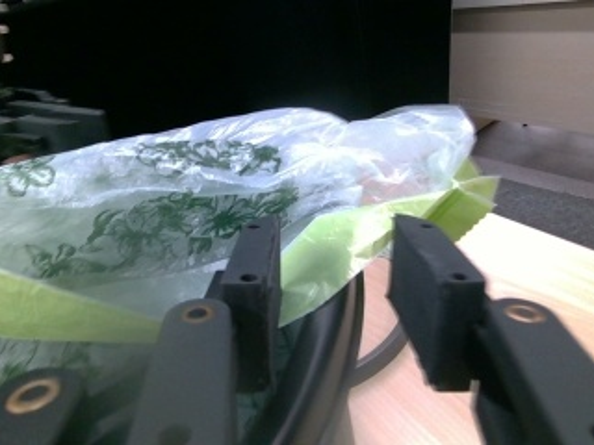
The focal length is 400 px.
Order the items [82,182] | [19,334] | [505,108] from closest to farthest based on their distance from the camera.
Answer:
[19,334]
[82,182]
[505,108]

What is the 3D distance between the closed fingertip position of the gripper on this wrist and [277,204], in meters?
0.057

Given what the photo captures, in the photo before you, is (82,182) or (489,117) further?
(489,117)

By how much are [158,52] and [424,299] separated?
133.8cm

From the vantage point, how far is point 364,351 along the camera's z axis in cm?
40.5

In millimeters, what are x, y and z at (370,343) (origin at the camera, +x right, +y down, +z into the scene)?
(75, 124, 411)

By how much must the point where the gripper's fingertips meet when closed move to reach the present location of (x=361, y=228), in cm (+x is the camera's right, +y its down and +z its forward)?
(1.3, -0.4, 3.1)

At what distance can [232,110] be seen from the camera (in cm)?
146.6

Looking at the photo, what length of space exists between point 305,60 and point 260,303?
5.376 ft

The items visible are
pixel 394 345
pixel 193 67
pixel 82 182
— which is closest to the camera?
pixel 82 182

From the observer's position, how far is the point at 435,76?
54.51 inches

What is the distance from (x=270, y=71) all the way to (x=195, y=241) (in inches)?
57.34

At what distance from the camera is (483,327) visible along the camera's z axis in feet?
0.235

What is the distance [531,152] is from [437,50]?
80.8cm

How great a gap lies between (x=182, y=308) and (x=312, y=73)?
5.476 feet

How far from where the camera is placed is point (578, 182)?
1.556 meters

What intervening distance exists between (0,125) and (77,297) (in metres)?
0.165

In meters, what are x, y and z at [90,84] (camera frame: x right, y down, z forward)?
(-0.584, -0.391, 1.139)

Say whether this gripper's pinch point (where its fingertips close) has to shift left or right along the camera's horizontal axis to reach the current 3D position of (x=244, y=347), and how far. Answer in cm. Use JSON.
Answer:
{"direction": "left", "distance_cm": 2.0}

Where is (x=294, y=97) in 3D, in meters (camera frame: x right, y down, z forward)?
(-0.011, -0.501, 1.611)

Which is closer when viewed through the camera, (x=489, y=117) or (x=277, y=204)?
(x=277, y=204)

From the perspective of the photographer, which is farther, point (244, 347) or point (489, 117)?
point (489, 117)

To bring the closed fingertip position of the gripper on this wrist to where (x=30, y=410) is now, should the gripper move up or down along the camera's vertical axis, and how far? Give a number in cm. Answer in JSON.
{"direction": "down", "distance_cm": 1.9}

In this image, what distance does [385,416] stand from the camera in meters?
0.346

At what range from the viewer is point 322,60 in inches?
64.13

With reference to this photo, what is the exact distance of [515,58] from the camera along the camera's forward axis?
1.462 meters

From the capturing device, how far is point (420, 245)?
0.088m
